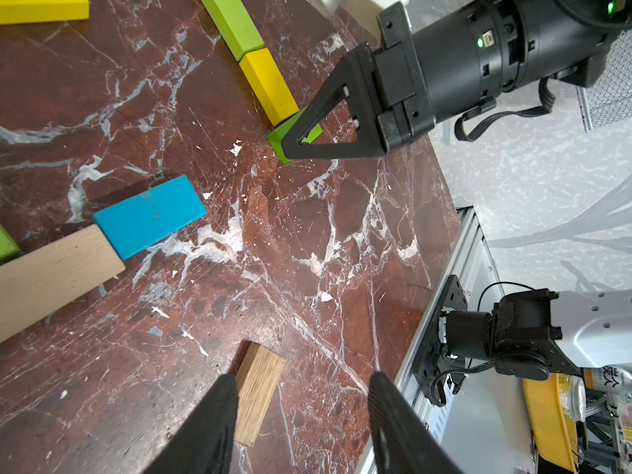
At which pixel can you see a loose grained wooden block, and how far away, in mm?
(258, 394), 197 mm

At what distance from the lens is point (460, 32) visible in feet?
0.519

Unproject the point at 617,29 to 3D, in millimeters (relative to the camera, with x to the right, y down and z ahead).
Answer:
(157, -102, 147)

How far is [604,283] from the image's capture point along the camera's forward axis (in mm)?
567

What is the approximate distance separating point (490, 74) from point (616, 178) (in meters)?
0.515

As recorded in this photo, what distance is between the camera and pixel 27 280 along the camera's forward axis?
0.123 metres

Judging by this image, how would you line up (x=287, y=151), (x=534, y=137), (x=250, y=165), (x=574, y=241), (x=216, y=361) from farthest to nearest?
(x=574, y=241) → (x=534, y=137) → (x=250, y=165) → (x=287, y=151) → (x=216, y=361)

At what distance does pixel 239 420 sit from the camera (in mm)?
184

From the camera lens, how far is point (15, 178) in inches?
5.28

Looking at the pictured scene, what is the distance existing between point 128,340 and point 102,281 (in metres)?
0.041

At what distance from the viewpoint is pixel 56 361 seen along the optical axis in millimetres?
136

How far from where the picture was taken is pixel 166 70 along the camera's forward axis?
197 mm

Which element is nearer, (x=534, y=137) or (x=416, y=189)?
(x=416, y=189)

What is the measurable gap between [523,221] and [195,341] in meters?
0.672

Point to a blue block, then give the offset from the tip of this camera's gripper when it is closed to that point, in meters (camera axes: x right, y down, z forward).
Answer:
(149,215), offset (-0.101, -0.063, 0.068)

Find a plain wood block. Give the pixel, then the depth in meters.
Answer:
[36,283], 0.125 meters

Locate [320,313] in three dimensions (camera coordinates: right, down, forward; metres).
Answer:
(0.004, 0.072, 0.270)

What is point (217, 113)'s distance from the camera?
0.222 metres

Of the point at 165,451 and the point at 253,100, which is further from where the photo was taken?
the point at 253,100

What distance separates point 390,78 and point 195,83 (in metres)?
0.158
